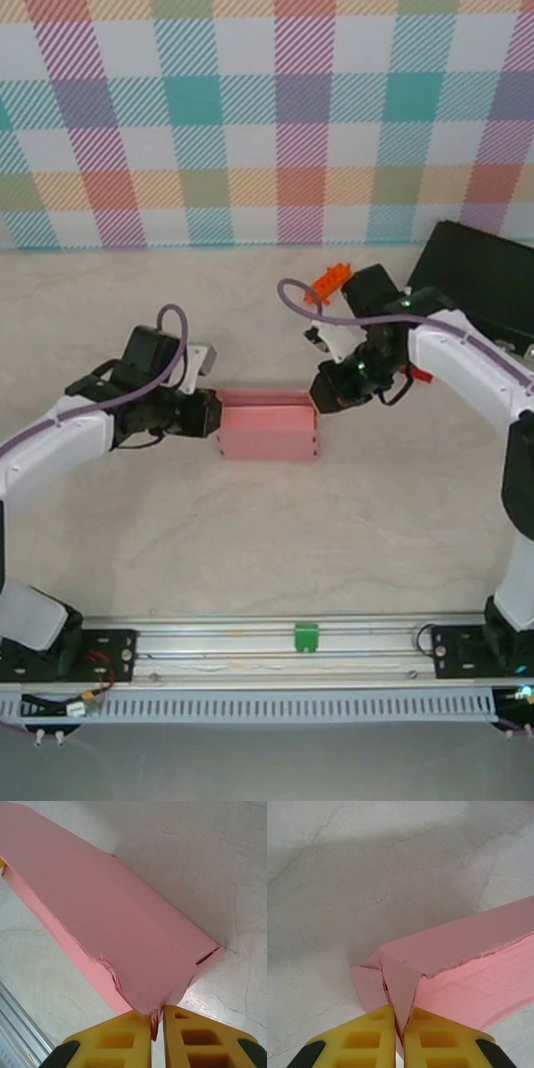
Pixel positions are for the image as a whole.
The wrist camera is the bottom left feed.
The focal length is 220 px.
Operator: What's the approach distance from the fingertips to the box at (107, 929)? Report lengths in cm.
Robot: I'd say 0.8 cm.
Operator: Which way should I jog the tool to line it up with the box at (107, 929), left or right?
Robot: Left!
